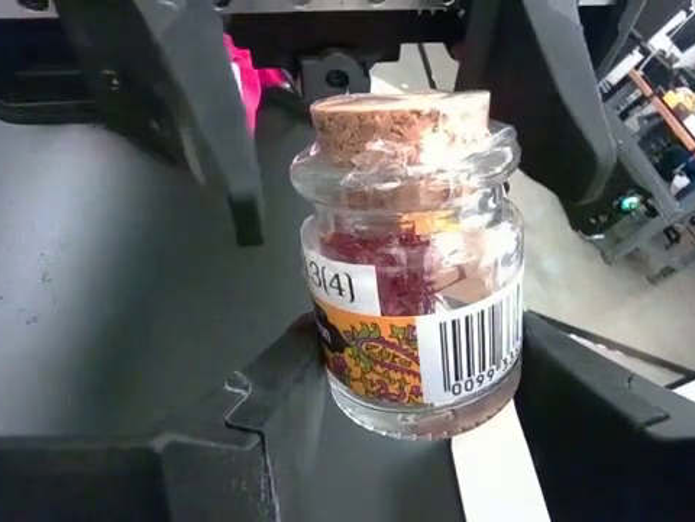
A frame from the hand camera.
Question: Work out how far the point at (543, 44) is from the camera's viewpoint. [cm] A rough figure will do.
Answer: Approximately 9 centimeters

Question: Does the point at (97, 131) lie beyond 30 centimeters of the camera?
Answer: Yes

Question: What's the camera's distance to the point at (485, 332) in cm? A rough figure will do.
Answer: Approximately 8 centimeters

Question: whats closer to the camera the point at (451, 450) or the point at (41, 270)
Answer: The point at (41, 270)

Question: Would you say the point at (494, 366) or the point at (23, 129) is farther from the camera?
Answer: The point at (23, 129)

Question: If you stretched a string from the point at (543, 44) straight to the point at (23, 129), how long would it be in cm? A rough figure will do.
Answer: Approximately 38 centimeters

